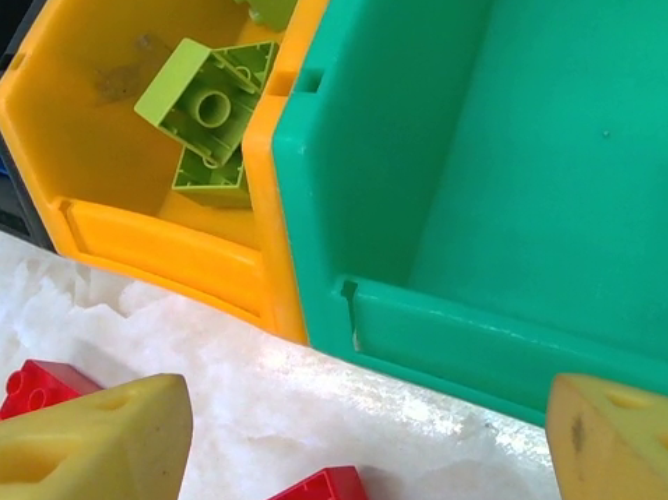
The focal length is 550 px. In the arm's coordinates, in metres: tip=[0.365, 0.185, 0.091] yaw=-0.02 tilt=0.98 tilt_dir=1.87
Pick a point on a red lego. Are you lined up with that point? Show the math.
Red lego: pixel (330, 496)
Spot straight below the gripper: (483, 427)
Gap right in the picture ≈ -0.039 m
Gap up in the picture ≈ -0.017 m
Picture right, in the arm's axes = (cos(yaw), sin(yaw)) = (cos(-0.02), sin(-0.02)) = (1.000, -0.020)
Picture up, in the arm's axes = (-sin(yaw), cos(yaw)) = (0.020, 1.000)
Move = gap right × picture right + gap up × picture up = -0.039 × (1.000, -0.020) + (-0.017) × (0.020, 1.000) = (-0.039, -0.016) m
Target = tip + move = (0.365, 0.185) + (-0.039, -0.016) = (0.326, 0.169) m
Length of the move = √((-0.039)² + (-0.016)²) = 0.042 m
Lined up (within 0.02 m)? 0.042 ≥ 0.02, so no
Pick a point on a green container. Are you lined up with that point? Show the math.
Green container: pixel (544, 140)
Spot straight below the gripper: (483, 427)
Gap right in the picture ≈ 0.030 m
Gap up in the picture ≈ 0.086 m
Picture right, in the arm's axes = (cos(yaw), sin(yaw)) = (cos(-0.02), sin(-0.02)) = (1.000, -0.020)
Picture up, in the arm's axes = (-sin(yaw), cos(yaw)) = (0.020, 1.000)
Move = gap right × picture right + gap up × picture up = 0.030 × (1.000, -0.020) + 0.086 × (0.020, 1.000) = (0.032, 0.085) m
Target = tip + move = (0.365, 0.185) + (0.032, 0.085) = (0.397, 0.270) m
Length of the move = √(0.032² + 0.085²) = 0.091 m
Lined up (within 0.02 m)? 0.091 ≥ 0.02, so no
